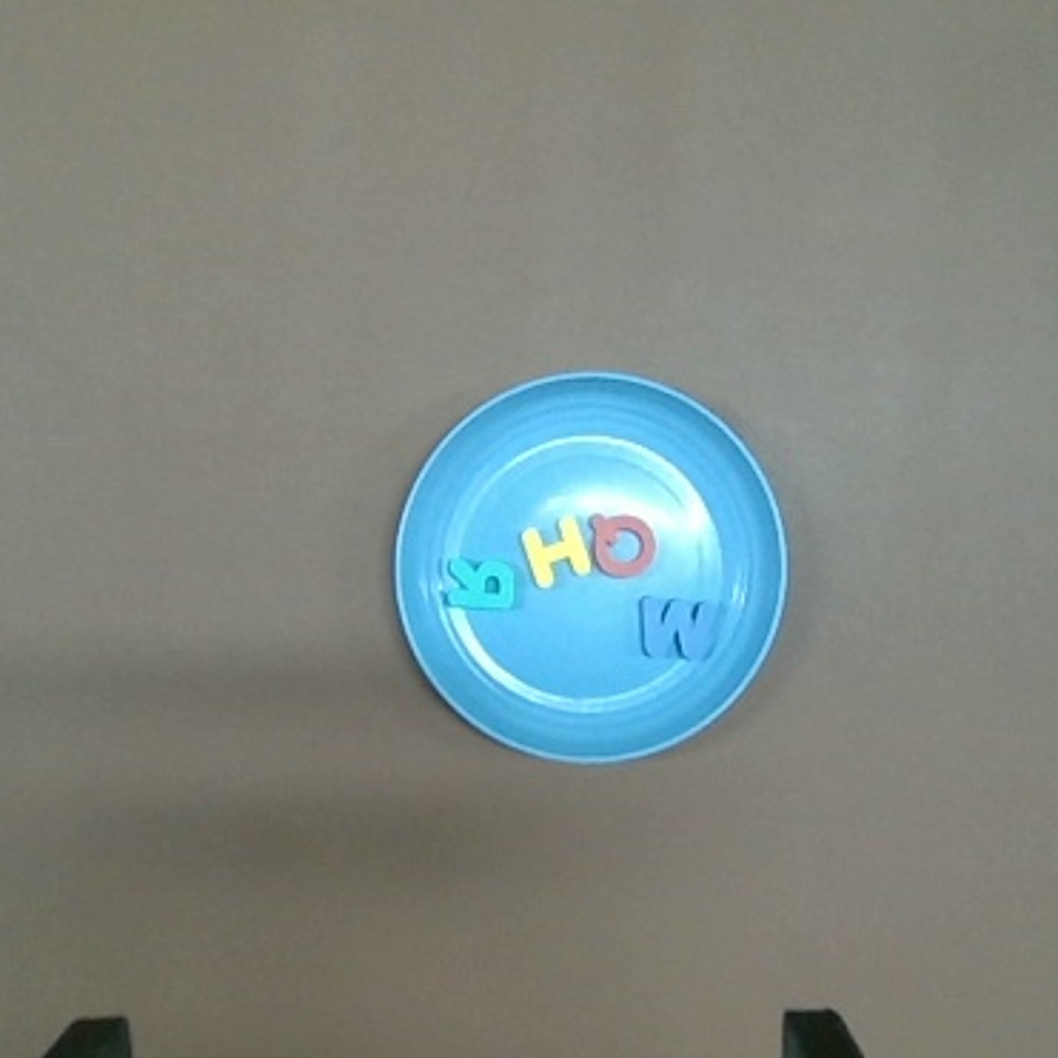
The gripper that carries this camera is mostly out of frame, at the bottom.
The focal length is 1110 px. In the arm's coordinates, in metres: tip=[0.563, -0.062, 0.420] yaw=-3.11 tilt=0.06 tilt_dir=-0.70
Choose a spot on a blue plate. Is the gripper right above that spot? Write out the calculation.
Blue plate: at (588, 548)
Going straight down, the gripper lands at: (544, 681)
Gap right in the image ≈ 0.023 m
Gap up in the image ≈ 0.069 m
Image right, in the arm's axes = (cos(yaw), sin(yaw)) = (cos(-3.11), sin(-3.11)) = (-1.000, -0.032)
Image up, in the arm's axes = (-sin(yaw), cos(yaw)) = (0.032, -1.000)
Move = gap right * image right + gap up * image up = 0.023 * (-1.000, -0.032) + 0.069 * (0.032, -1.000) = (-0.021, -0.070) m
Goal = tip + move = (0.563, -0.062) + (-0.021, -0.070) = (0.542, -0.132) m
Distance to move = sqrt((-0.021)^2 + (-0.070)^2) = 0.073 m
Lined up (within 0.02 m)? 0.073 >= 0.02, so no
